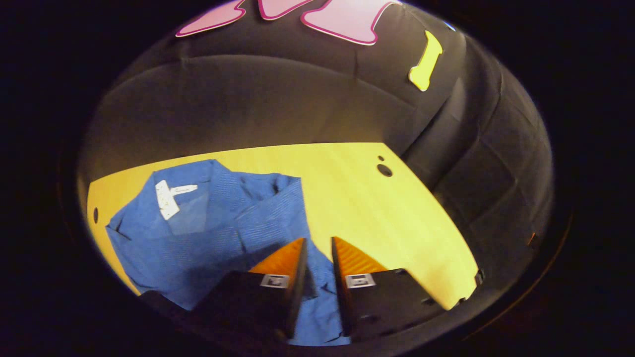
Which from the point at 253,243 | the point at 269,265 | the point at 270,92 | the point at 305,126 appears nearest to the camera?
the point at 269,265

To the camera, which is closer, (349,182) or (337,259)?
(337,259)

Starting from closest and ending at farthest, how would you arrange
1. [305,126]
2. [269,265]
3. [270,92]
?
[269,265] → [270,92] → [305,126]

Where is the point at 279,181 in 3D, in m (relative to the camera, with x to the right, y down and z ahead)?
(-0.066, -0.003, 0.265)

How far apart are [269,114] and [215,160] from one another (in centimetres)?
14.7

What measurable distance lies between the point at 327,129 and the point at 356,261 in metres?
0.353

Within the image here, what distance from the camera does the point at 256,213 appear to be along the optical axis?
0.721 ft

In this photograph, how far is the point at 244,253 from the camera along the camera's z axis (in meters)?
0.176

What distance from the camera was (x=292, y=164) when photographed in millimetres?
340

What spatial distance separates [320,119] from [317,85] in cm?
10.1

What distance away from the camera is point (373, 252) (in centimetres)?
23.6

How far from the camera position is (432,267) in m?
0.234

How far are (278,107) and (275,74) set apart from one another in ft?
0.260

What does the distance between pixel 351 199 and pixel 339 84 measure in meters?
0.269

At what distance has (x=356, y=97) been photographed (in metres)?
0.310

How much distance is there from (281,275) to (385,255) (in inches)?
9.08

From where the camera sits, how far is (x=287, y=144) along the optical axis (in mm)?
372

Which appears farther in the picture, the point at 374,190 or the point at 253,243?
the point at 374,190

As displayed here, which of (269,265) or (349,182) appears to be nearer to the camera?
(269,265)

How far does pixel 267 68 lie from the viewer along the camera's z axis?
0.610ft

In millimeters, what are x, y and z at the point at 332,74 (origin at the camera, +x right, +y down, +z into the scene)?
(27, -231, 232)

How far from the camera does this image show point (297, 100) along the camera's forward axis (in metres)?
0.273

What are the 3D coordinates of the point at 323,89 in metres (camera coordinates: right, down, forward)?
(0.010, -0.208, 0.259)
